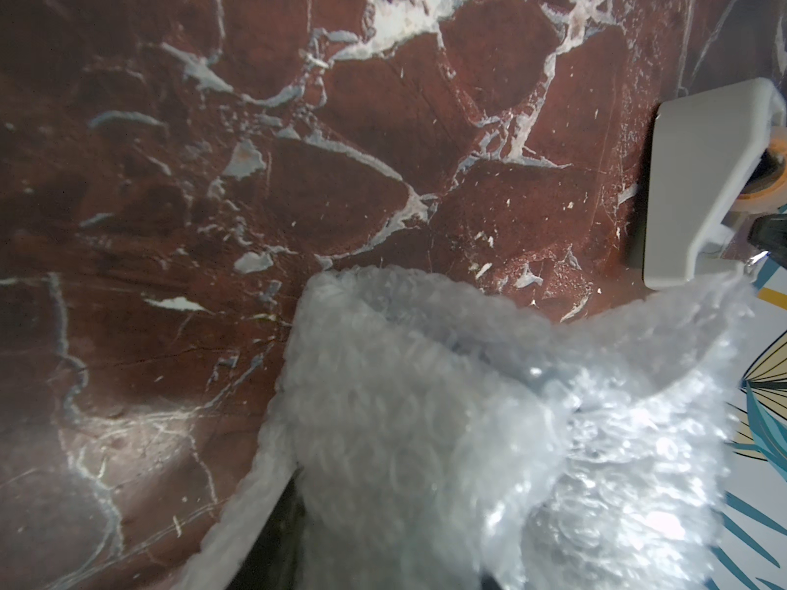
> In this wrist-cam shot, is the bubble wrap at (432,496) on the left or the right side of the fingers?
Right.
